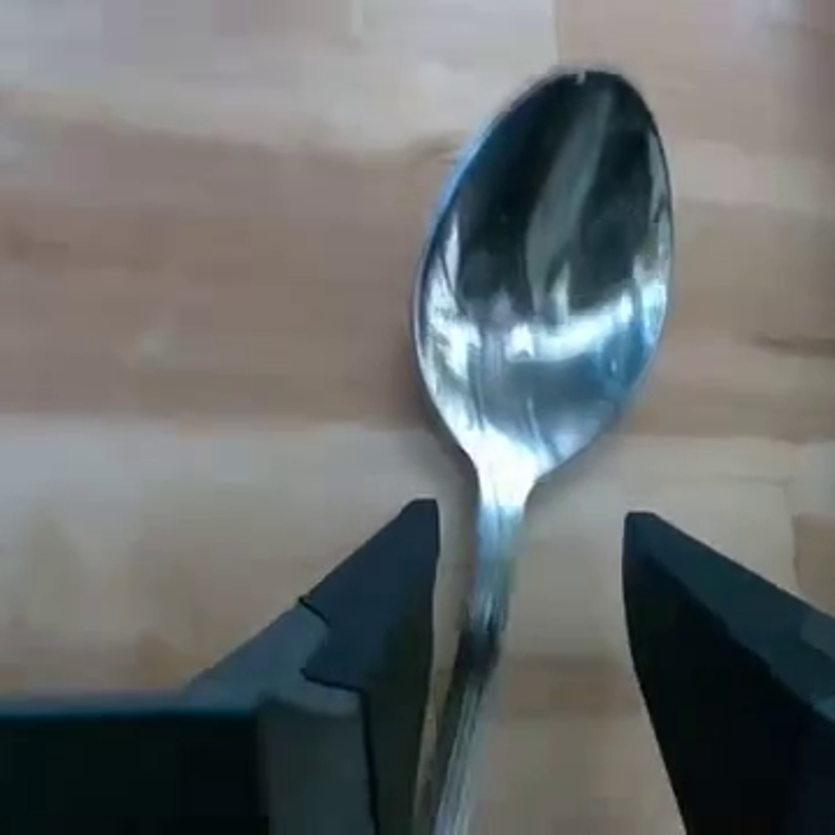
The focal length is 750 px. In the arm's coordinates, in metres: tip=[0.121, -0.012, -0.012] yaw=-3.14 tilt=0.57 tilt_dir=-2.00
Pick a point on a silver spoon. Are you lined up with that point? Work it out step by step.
Silver spoon: at (543, 242)
Going straight down, the gripper lands at: (521, 548)
Gap right in the image: about -0.001 m
Gap up in the image: about 0.046 m
Image right, in the arm's axes = (cos(yaw), sin(yaw)) = (cos(-3.14), sin(-3.14)) = (-1.000, -0.002)
Image up, in the arm's axes = (-sin(yaw), cos(yaw)) = (0.002, -1.000)
Move = gap right * image right + gap up * image up = -0.001 * (-1.000, -0.002) + 0.046 * (0.002, -1.000) = (0.001, -0.046) m
Target = tip + move = (0.121, -0.012) + (0.001, -0.046) = (0.122, -0.058) m
Length of the move = sqrt(0.001^2 + (-0.046)^2) = 0.046 m
Lined up (within 0.02 m)? 0.046 >= 0.02, so no
